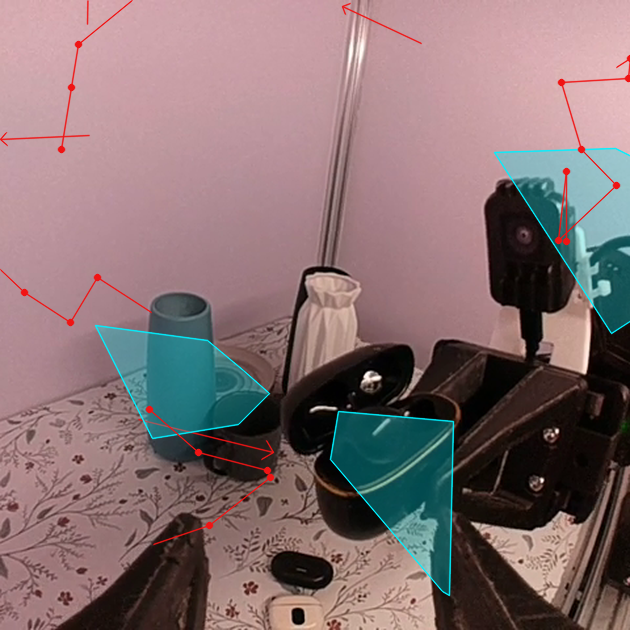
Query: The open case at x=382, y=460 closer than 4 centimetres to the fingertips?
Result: yes
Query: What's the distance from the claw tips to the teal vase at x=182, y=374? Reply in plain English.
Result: The distance from the fingertips to the teal vase at x=182, y=374 is 43.5 centimetres.
